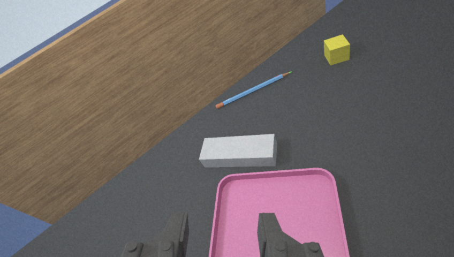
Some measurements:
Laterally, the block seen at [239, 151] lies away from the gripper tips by 19mm to the right.
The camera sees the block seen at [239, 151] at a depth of 311mm.
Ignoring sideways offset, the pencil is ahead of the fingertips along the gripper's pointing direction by 278mm.
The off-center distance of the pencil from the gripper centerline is 43mm to the right.
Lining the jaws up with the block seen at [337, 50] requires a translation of 161mm to the right and 35mm up.
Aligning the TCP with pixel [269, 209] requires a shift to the right.
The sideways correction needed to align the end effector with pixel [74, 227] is 204mm to the left.
